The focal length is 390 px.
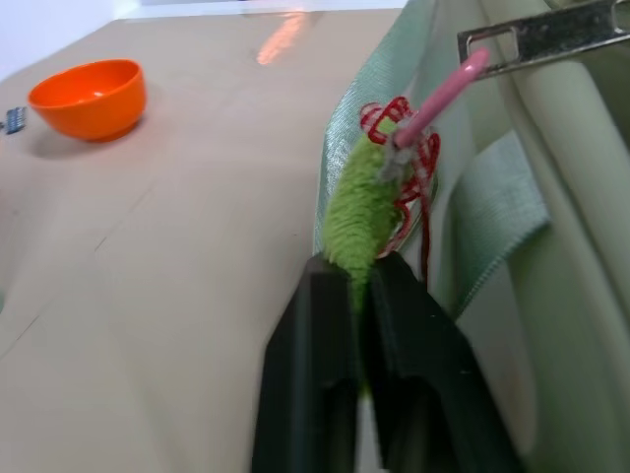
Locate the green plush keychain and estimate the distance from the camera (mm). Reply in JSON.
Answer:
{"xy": [353, 208], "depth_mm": 81}

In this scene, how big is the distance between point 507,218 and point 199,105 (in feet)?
1.36

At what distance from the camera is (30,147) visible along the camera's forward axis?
0.41 m

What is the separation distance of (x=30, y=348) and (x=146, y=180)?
162 millimetres

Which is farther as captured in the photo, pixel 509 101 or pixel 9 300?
pixel 9 300

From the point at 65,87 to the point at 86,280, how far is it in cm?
24.9

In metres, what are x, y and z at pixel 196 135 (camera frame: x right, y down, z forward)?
(-0.119, -0.101, 0.384)

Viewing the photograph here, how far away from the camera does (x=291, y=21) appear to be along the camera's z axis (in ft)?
2.00

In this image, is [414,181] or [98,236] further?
[98,236]

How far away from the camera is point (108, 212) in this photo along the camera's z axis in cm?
31.1

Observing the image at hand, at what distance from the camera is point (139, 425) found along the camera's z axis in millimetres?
184

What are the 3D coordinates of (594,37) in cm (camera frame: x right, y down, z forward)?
(5.3, -3.8, 7.3)

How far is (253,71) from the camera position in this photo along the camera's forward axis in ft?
1.58

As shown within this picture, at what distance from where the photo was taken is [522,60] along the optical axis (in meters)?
0.08

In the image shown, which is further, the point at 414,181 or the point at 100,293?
the point at 100,293

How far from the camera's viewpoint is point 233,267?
0.25 meters

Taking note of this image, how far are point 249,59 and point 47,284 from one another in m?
0.38

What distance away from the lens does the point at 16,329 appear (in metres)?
0.24
